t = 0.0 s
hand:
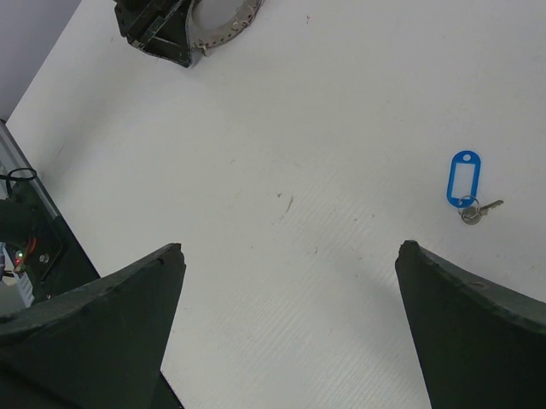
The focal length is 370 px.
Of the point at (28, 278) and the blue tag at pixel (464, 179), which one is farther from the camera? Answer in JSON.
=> {"answer": "point at (28, 278)"}
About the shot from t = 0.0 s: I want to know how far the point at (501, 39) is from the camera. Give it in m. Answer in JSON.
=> {"answer_m": 0.305}
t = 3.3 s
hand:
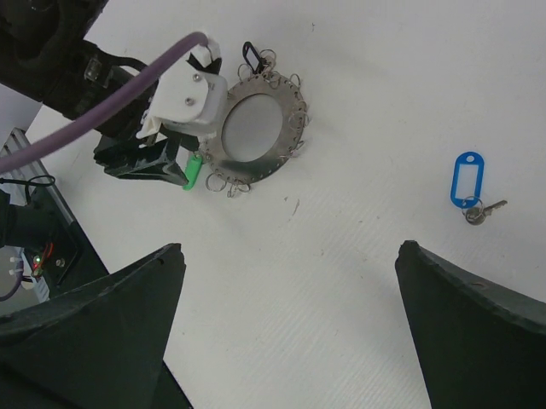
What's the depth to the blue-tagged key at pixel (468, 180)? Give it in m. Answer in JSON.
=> {"answer_m": 0.297}
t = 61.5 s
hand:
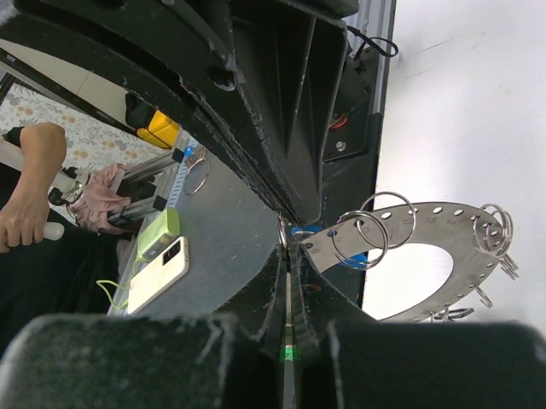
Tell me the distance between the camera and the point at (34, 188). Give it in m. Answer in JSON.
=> {"answer_m": 0.887}
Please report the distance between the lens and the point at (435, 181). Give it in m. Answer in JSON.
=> {"answer_m": 0.383}
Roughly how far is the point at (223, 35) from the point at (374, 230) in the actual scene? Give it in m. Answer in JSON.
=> {"answer_m": 0.096}
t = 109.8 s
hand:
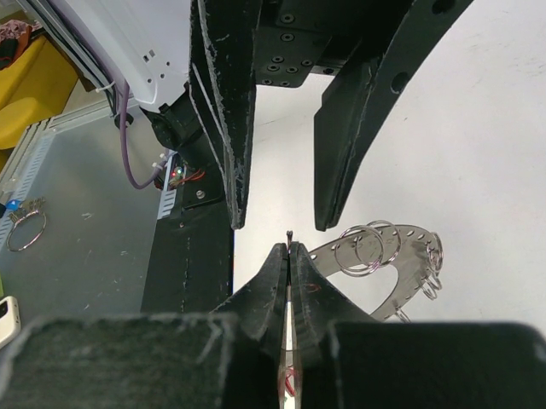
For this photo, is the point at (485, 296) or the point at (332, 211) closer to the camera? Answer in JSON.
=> {"answer": "point at (332, 211)"}
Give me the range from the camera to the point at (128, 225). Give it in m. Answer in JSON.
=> {"answer_m": 0.613}
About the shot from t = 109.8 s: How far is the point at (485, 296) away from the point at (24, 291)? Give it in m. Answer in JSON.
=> {"answer_m": 0.667}
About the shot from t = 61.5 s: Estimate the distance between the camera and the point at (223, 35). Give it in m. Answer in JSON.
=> {"answer_m": 0.097}
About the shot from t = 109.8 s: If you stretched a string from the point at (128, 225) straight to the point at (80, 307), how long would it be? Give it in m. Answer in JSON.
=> {"answer_m": 0.139}
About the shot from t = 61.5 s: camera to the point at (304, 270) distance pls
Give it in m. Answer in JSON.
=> {"answer_m": 0.108}
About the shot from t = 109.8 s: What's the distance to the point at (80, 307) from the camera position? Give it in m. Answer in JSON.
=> {"answer_m": 0.546}
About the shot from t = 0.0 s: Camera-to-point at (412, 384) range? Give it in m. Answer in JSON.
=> {"answer_m": 0.281}
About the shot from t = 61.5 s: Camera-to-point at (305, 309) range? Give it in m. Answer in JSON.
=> {"answer_m": 0.080}
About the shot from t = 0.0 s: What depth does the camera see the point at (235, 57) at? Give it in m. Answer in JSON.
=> {"answer_m": 0.459}
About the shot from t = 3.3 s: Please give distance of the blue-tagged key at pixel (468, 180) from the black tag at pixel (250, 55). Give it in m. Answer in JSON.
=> {"answer_m": 0.304}
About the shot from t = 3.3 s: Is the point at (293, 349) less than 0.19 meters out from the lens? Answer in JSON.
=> {"answer": false}
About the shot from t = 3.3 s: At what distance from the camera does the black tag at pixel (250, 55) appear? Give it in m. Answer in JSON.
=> {"answer_m": 0.466}
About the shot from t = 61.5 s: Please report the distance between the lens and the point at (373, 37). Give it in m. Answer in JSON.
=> {"answer_m": 0.566}
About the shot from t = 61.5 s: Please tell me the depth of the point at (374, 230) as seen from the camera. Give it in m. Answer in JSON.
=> {"answer_m": 0.153}
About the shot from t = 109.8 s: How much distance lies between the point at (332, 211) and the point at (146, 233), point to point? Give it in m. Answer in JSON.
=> {"answer_m": 0.469}
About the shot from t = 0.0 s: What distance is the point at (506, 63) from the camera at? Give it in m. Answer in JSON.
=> {"answer_m": 0.299}
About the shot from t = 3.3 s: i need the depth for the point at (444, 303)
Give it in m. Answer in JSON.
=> {"answer_m": 0.102}
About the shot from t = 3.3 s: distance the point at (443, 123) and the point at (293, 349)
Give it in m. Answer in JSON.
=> {"answer_m": 0.248}
